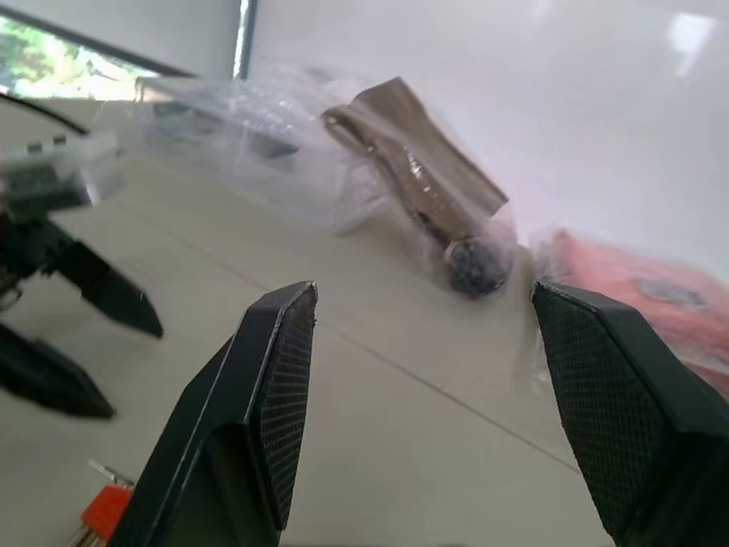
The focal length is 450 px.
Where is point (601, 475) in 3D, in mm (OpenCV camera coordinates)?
(39, 32, 71)

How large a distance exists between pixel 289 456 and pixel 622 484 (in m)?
0.051

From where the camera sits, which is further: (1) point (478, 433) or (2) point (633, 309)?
(1) point (478, 433)

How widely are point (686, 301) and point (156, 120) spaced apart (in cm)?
61.0

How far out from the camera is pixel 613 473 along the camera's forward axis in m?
0.068

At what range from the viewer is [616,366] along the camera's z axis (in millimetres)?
67

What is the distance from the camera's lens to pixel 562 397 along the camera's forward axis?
0.086 meters

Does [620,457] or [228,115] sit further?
[228,115]

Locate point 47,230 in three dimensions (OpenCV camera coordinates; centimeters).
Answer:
(-16.0, -2.2, 22.8)

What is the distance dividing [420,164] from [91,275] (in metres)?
0.370

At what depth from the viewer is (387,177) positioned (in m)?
0.465

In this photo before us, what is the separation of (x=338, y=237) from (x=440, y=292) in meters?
0.133

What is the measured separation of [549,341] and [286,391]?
56 mm

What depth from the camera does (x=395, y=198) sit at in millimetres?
470

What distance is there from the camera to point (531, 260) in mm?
635

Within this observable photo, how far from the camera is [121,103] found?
54.5cm

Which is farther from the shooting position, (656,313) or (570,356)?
(656,313)

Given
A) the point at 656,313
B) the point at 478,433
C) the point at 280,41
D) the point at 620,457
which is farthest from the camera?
the point at 280,41

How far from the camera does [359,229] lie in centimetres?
51.9

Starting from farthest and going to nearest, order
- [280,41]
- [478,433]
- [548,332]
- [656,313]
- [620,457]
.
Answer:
[280,41] > [656,313] > [478,433] > [548,332] > [620,457]

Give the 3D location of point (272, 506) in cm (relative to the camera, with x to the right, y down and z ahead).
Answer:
(-1.3, 3.5, 6.7)

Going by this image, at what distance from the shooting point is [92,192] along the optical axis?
197 mm

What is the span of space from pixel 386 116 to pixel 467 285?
237mm
